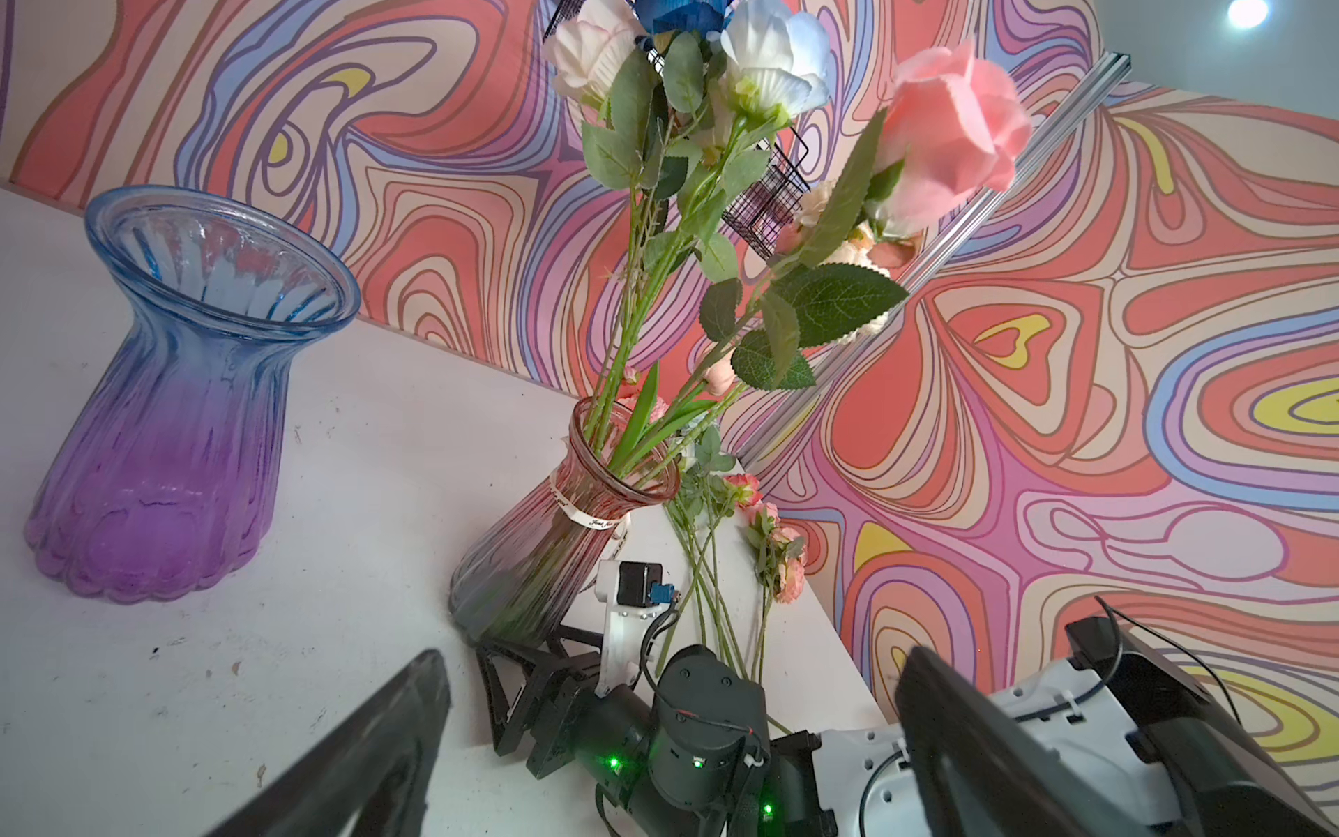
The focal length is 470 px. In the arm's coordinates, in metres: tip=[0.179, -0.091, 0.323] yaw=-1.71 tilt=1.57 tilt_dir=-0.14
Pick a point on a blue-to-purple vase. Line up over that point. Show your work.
Blue-to-purple vase: at (155, 498)
Where the gripper would land: below the image
Error right in the image ≈ -0.174 m
Error up in the image ≈ 0.148 m
Image right, in the arm's axes = (cos(yaw), sin(yaw)) = (cos(-1.71), sin(-1.71)) = (-0.139, -0.990)
Image up, in the arm's axes = (-sin(yaw), cos(yaw)) = (0.990, -0.139)
Move = error right · image right + error up · image up = -0.174 · (-0.139, -0.990) + 0.148 · (0.990, -0.139) = (0.171, 0.152) m
Target = tip + move = (0.179, -0.091) + (0.171, 0.152) = (0.350, 0.061) m
Length of the move = √(0.171² + 0.152²) = 0.229 m
Lined up to begin with (within 0.02 m)? 0.229 ≥ 0.02, so no
